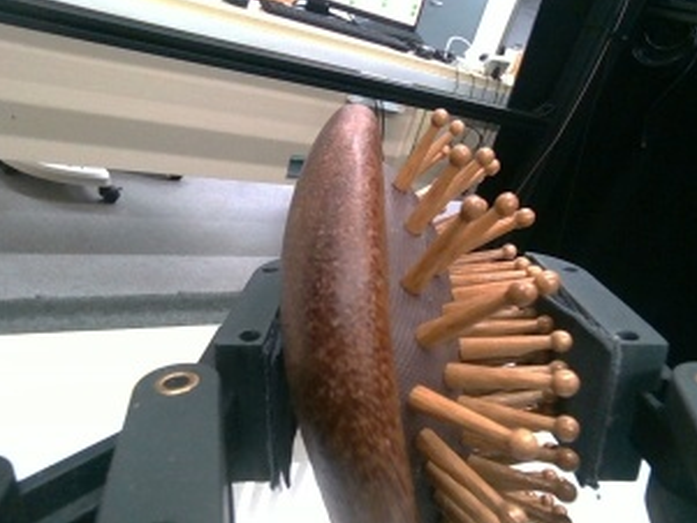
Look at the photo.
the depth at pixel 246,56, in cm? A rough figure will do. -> ~91 centimetres
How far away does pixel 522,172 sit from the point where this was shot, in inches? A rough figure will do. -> ~53 inches
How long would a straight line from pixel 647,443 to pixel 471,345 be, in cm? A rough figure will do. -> ~3 centimetres
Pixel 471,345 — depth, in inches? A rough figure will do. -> ~4 inches
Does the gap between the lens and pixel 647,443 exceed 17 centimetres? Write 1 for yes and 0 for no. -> 0
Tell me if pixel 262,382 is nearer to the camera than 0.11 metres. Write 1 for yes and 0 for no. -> 1
